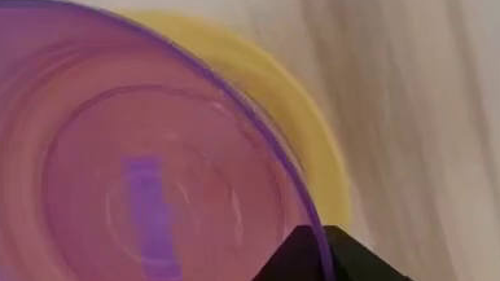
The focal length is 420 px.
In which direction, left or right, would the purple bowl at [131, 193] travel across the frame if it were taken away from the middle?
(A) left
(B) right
A
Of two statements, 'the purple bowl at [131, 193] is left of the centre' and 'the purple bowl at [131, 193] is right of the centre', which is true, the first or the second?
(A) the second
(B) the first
B
